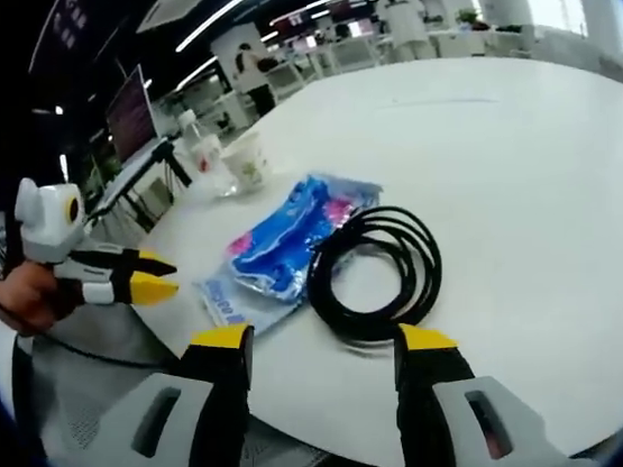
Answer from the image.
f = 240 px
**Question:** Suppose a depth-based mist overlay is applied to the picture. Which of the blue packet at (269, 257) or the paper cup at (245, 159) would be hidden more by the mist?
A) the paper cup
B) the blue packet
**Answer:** A)

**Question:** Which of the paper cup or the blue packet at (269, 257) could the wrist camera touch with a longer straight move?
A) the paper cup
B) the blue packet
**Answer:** A)

